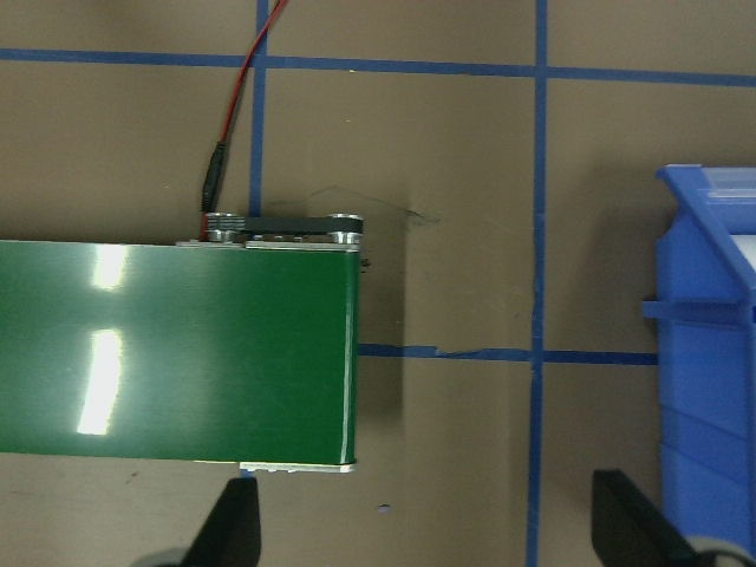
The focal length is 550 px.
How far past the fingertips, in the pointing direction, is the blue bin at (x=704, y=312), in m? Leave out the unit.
0.215
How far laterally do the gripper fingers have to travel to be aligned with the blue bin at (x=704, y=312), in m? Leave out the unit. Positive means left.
-0.209
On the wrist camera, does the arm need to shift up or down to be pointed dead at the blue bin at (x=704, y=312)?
up
